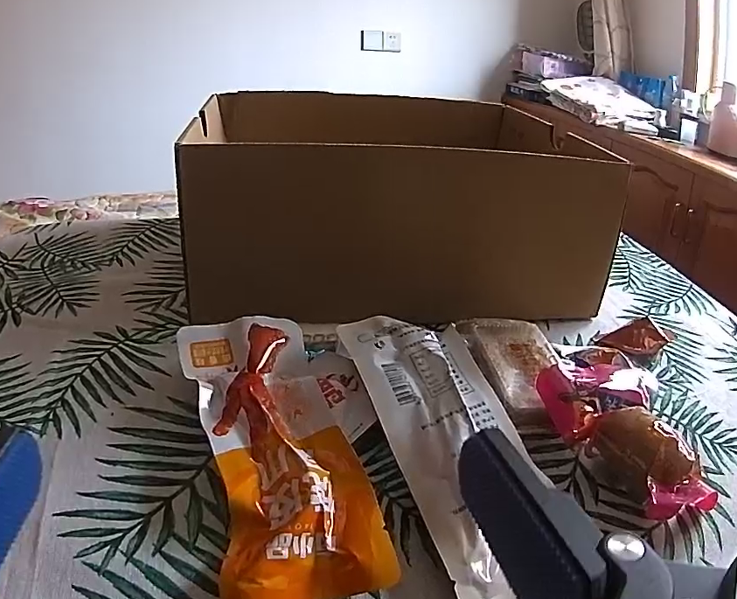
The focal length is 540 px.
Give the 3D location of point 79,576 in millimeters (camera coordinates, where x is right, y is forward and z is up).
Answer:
(-105, 165, -109)

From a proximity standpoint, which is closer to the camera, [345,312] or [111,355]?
[111,355]

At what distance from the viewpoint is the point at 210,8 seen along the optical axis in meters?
1.747

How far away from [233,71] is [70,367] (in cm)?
188.4

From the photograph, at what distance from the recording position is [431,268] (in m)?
0.340

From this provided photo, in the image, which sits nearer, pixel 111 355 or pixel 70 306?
pixel 111 355

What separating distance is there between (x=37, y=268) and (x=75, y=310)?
0.093m

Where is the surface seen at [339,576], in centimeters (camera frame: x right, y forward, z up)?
(-0.6, 18.2, -10.3)

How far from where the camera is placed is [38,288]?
35.5cm

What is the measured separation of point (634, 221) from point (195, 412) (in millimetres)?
1652

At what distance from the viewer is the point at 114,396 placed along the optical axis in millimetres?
265

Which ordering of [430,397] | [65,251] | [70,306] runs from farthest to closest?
[65,251]
[70,306]
[430,397]

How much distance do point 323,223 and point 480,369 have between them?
0.403 feet

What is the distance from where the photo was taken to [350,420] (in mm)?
250

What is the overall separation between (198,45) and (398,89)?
826mm

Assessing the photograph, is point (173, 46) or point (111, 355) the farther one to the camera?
point (173, 46)

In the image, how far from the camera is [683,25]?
1.566 metres

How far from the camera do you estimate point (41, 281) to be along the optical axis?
1.196 feet

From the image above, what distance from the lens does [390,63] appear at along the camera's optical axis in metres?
2.050

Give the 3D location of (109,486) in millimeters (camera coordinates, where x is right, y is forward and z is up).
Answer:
(-111, 209, -85)

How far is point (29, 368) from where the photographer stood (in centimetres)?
27.0

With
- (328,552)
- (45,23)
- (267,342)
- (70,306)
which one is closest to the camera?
(328,552)
